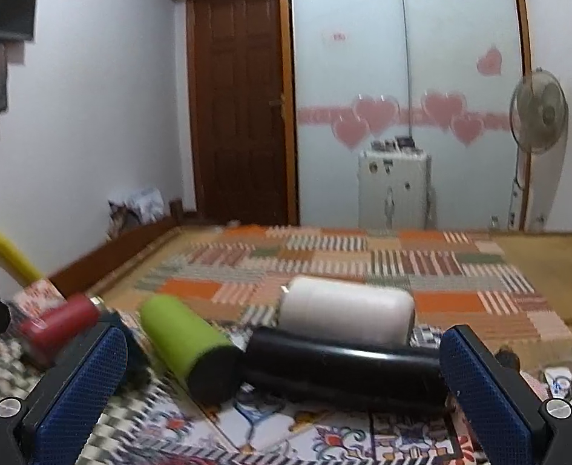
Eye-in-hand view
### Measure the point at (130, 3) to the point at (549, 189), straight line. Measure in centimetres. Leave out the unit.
285

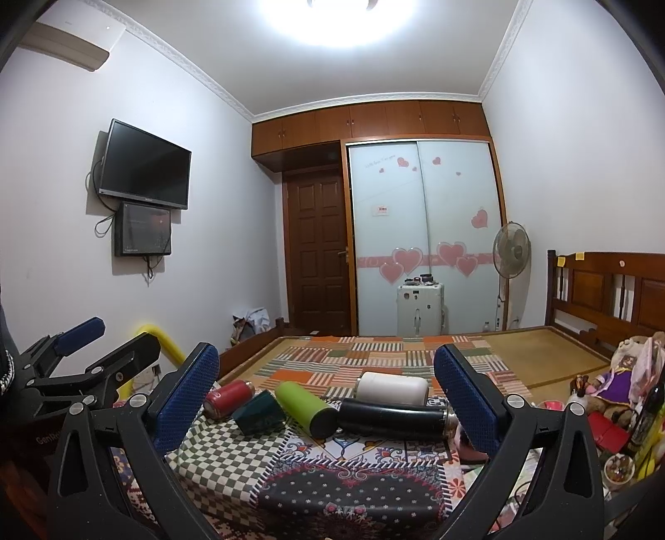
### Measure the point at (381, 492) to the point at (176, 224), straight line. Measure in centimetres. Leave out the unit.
179

